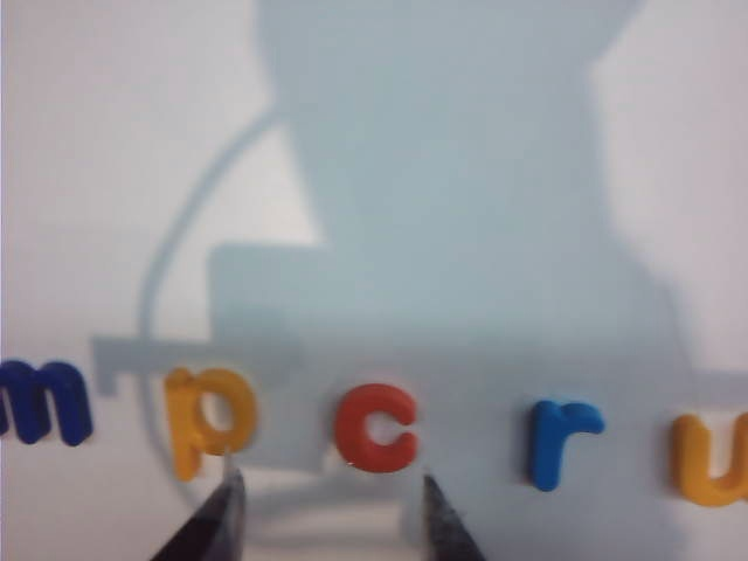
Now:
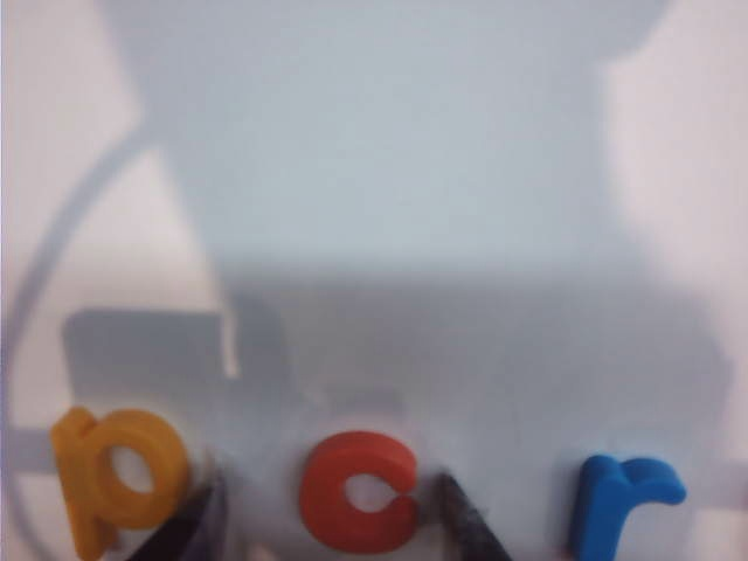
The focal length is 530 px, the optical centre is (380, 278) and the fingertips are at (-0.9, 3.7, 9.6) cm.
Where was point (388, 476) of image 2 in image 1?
[396, 413]
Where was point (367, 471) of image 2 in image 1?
[382, 409]
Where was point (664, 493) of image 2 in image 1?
[590, 426]
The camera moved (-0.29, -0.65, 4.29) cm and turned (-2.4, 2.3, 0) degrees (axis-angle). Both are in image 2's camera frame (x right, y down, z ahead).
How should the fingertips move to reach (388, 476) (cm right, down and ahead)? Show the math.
Match in image 1: (396, 413)
Lens distortion: small
Without the rotation = (396, 413) rotated by (2.4, -2.3, 0) degrees = (375, 390)
Disparity in y = 390 - 476 = -86 px
Pixels from centre = 390 - 278 = 112 px
Depth = (focal length * move down - pixels from centre * move ahead) / disparity = (530 * (-0.65) - 112 * 4.29) / (-86) = (-344.5 - 480.48) / (-86) = -824.98 / (-86) = 9.6 cm
Right of the camera = (x - centre x) * depth / focal length = (388 - 380) * 9.6 / 530 = 0.1 cm
Down from the camera = (y - centre y) * depth / focal length = (476 - 278) * 9.6 / 530 = 3.6 cm
Offset = (right, down, depth) - fingertips = (0.1, 3.6, 9.6) - (-0.9, 3.7, 9.6) = (1.0, -0.1, 0.0) cm
Would closing now pinch that exact spot? yes
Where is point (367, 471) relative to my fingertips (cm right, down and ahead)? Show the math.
Match in image 1: (382, 409)
Lens distortion: small
Without the rotation = (382, 409) rotated by (2.4, -2.3, 0) degrees = (361, 386)
Disparity in y = 386 - 471 = -85 px
Pixels from centre = 386 - 278 = 108 px
Depth = (focal length * move down - pixels from centre * move ahead) / disparity = (530 * (-0.65) - 108 * 4.29) / (-85) = (-344.5 - 463.32) / (-85) = -807.82 / (-85) = 9.5 cm
Right of the camera = (x - centre x) * depth / focal length = (367 - 380) * 9.5 / 530 = -0.2 cm
Down from the camera = (y - centre y) * depth / focal length = (471 - 278) * 9.5 / 530 = 3.5 cm
Offset = (right, down, depth) - fingertips = (-0.2, 3.5, 9.5) - (-0.9, 3.7, 9.6) = (0.7, -0.2, -0.1) cm
Would closing now pinch that exact spot? yes
